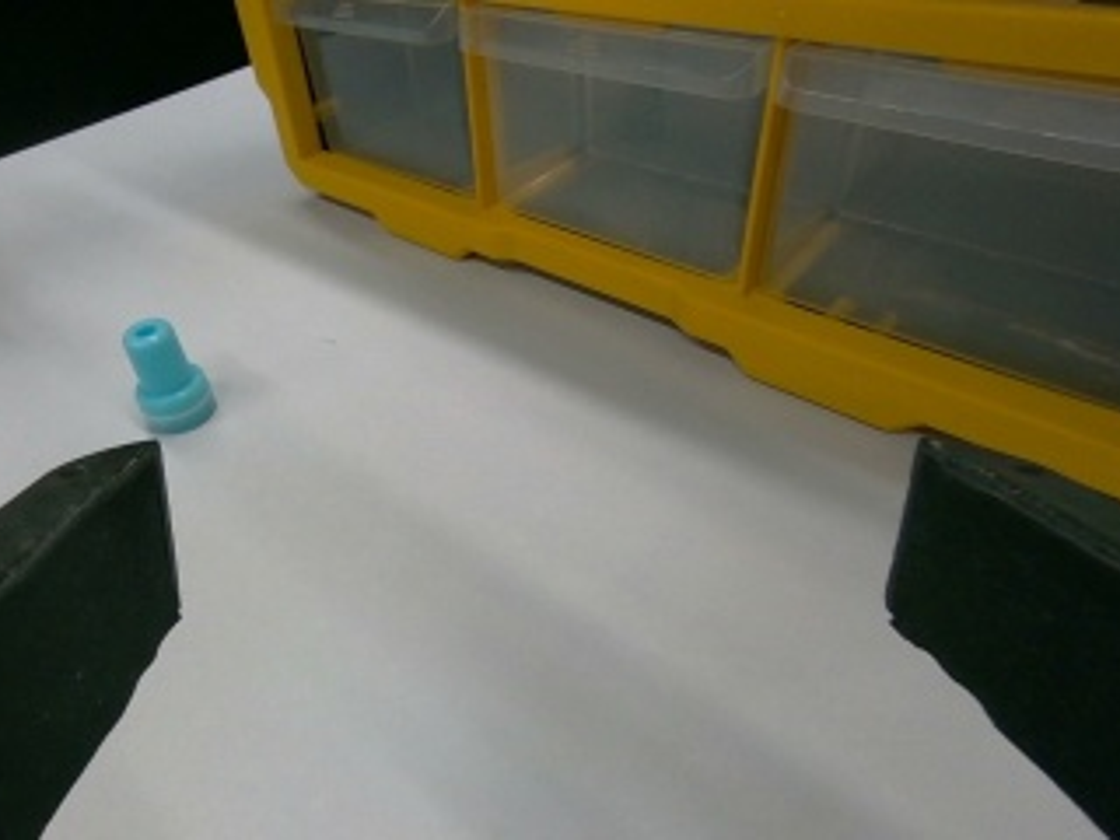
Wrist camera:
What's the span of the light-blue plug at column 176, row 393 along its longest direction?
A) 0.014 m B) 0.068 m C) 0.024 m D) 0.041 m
D
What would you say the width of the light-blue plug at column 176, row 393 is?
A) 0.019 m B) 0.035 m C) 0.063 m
A
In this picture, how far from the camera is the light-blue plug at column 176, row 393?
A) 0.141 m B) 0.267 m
B
